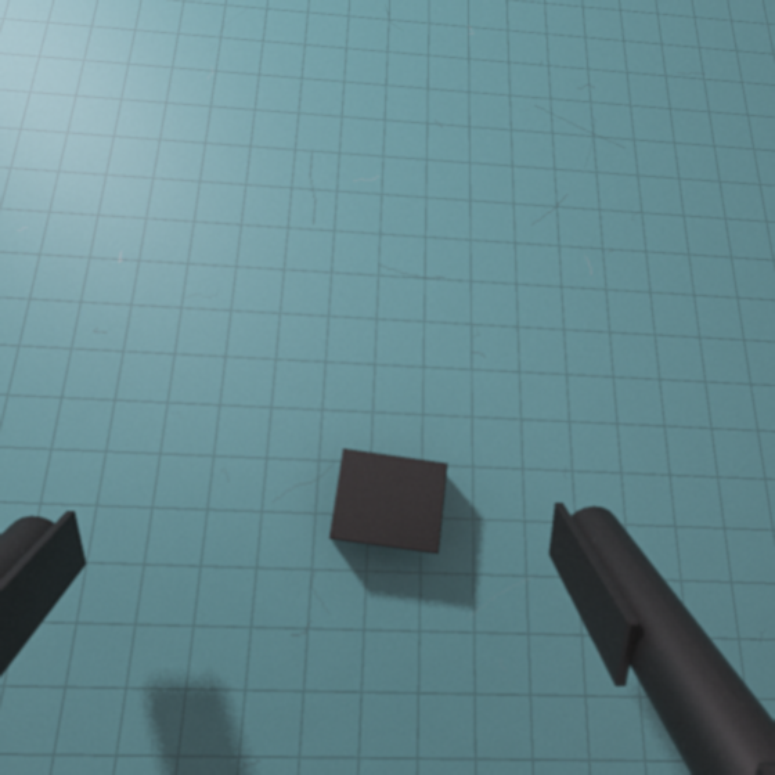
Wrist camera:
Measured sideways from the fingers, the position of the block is 0.6 inches to the right.
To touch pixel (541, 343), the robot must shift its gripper 2.3 inches to the right, 1.0 inches up and 2.1 inches forward.
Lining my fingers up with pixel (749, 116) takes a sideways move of 5.4 inches to the right.
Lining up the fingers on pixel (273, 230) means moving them 0.7 inches to the left and 2.2 inches up.
